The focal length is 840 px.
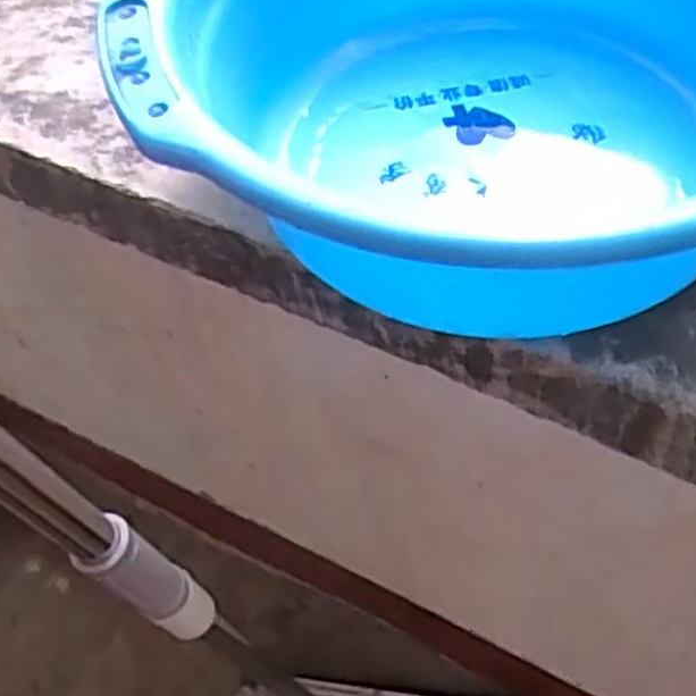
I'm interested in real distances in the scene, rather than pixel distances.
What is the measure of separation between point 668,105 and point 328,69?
19.8 centimetres

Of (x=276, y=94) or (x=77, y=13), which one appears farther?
(x=77, y=13)

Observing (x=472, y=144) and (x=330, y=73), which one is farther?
(x=330, y=73)

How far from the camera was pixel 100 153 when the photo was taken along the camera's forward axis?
0.48 m

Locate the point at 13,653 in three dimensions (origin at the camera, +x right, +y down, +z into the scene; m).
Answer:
(-0.438, 0.401, 1.170)

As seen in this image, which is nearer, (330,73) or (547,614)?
(330,73)

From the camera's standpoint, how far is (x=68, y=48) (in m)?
0.54

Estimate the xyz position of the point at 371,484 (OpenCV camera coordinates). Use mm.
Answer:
(23, 124, 775)

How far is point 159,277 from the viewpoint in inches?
26.45

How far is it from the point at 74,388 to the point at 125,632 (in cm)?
35.6

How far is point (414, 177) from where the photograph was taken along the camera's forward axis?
444mm

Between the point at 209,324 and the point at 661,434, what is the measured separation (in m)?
0.42

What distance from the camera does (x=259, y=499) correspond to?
0.97m

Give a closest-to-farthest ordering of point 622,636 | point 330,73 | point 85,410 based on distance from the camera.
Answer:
point 330,73, point 622,636, point 85,410

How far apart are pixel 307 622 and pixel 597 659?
49.6 centimetres

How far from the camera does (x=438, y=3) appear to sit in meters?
0.48

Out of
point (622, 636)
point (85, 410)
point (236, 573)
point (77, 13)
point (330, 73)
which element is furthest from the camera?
point (236, 573)

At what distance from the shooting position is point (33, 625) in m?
1.18

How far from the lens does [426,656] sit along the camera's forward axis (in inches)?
42.71

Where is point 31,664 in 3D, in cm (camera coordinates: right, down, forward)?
(-41.0, 41.2, 115.8)

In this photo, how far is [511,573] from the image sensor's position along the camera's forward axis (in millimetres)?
754

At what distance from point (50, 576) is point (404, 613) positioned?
503 millimetres

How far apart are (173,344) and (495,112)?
41.0 centimetres
